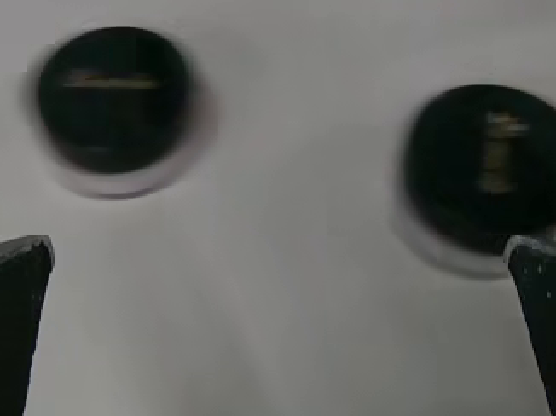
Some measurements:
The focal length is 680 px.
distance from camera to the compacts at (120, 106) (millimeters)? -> Approx. 212 mm
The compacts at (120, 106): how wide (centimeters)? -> Approx. 5 cm
